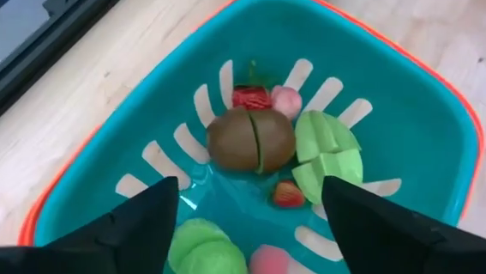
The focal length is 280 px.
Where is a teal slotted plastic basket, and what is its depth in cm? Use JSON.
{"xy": [278, 28], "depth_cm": 18.7}
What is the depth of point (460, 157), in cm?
14.3
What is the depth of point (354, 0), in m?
0.293
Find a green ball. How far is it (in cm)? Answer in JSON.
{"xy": [213, 271], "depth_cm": 17.2}
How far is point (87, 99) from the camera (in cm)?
24.5
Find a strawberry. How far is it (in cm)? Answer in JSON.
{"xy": [287, 197], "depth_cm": 20.7}
